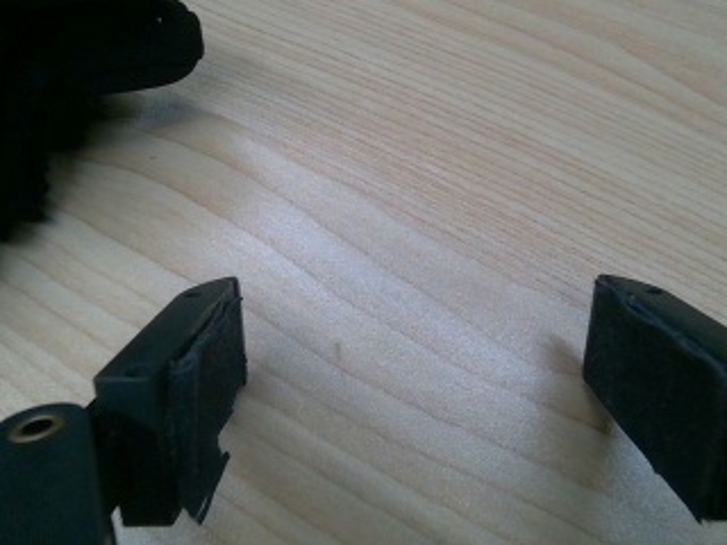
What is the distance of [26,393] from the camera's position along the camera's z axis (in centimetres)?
10.4

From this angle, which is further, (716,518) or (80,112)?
(80,112)

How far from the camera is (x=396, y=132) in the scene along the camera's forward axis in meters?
0.139

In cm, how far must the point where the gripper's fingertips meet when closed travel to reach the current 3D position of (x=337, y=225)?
2.7

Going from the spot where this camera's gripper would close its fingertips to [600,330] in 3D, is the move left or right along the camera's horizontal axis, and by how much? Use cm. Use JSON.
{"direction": "right", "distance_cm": 3.0}

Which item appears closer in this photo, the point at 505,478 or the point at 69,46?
the point at 505,478

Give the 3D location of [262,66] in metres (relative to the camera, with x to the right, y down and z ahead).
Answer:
(-0.031, -0.064, 0.154)

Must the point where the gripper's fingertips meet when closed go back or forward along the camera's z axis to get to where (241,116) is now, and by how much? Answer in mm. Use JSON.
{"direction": "forward", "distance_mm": 31}

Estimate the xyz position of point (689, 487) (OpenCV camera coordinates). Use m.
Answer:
(0.044, 0.029, 0.065)

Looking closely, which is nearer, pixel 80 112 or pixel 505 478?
pixel 505 478

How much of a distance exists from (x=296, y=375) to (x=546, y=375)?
0.174 feet

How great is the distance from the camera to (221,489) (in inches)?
3.70

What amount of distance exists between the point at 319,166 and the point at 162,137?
46 mm

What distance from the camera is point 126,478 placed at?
62 millimetres

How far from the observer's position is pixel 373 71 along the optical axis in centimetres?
15.3

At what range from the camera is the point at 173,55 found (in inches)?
5.12

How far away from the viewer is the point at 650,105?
14.4cm

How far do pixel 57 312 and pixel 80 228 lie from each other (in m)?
0.023

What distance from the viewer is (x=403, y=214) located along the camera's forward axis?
4.94 inches

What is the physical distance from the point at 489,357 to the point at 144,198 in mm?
95

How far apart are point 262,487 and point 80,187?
0.092 meters

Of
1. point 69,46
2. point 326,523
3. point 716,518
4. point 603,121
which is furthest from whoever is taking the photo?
point 603,121

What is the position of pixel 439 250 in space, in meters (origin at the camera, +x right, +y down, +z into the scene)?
(0.019, -0.005, 0.120)

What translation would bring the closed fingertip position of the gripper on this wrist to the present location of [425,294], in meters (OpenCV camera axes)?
(0.004, -0.001, 0.002)

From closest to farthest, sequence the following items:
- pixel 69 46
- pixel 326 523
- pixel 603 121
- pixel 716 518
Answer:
pixel 716 518, pixel 326 523, pixel 69 46, pixel 603 121

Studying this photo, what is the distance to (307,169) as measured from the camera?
0.436ft

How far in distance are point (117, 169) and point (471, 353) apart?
104mm
